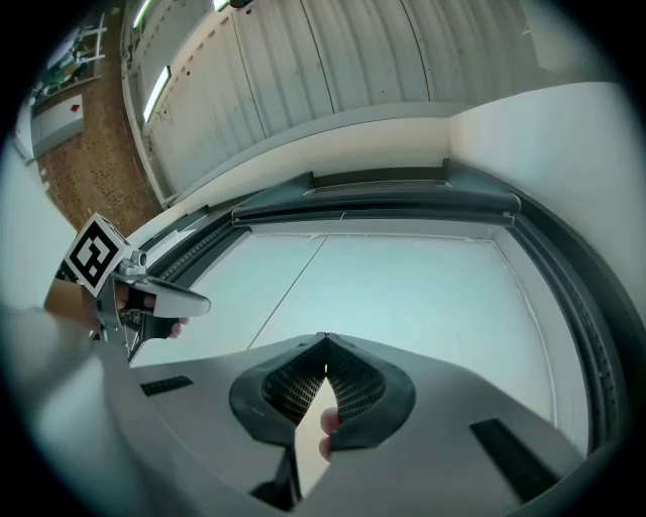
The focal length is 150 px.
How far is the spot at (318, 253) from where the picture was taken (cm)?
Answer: 36.4 cm
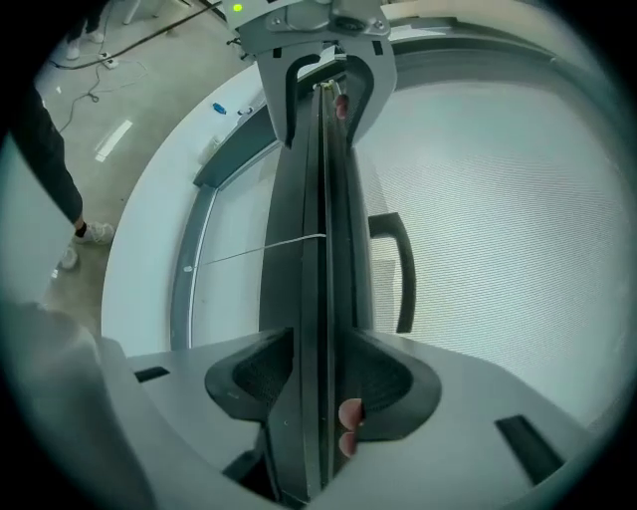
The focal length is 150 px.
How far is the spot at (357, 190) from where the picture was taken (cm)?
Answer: 13.4 cm
